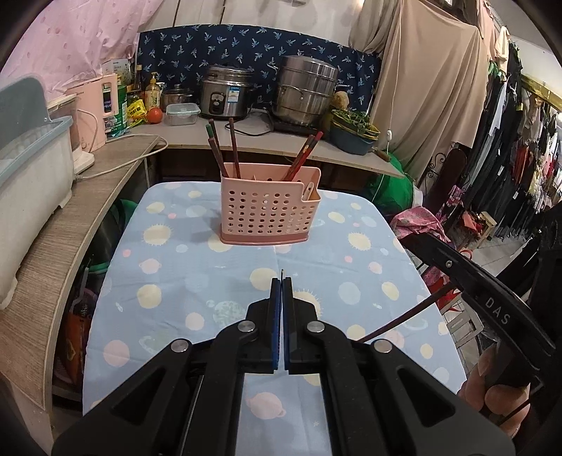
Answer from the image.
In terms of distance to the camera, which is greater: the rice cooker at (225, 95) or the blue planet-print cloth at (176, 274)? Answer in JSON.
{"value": "rice cooker"}
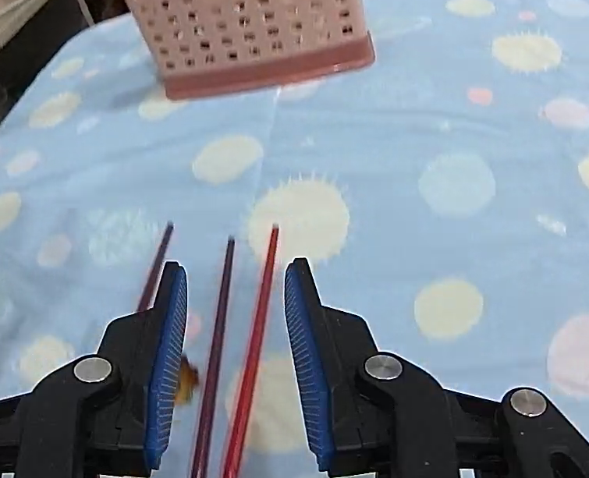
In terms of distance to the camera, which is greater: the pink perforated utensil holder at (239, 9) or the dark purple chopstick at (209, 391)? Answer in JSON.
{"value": "pink perforated utensil holder"}
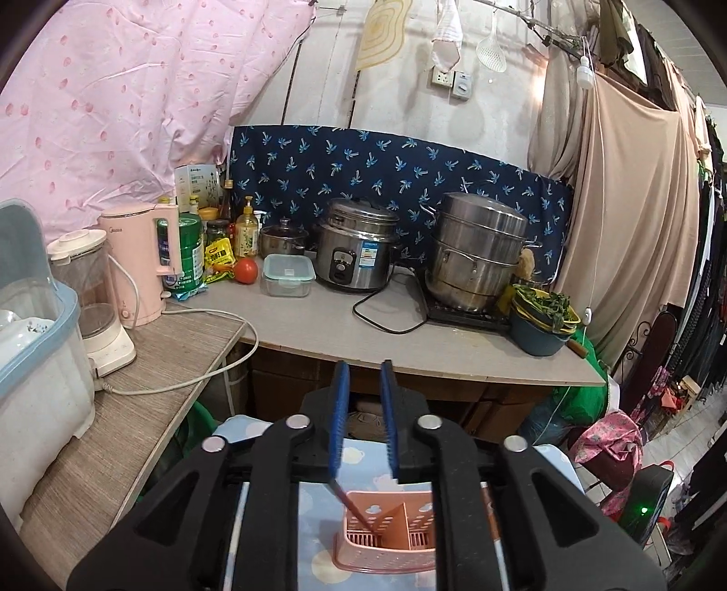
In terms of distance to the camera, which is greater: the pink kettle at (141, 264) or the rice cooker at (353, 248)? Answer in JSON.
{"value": "rice cooker"}
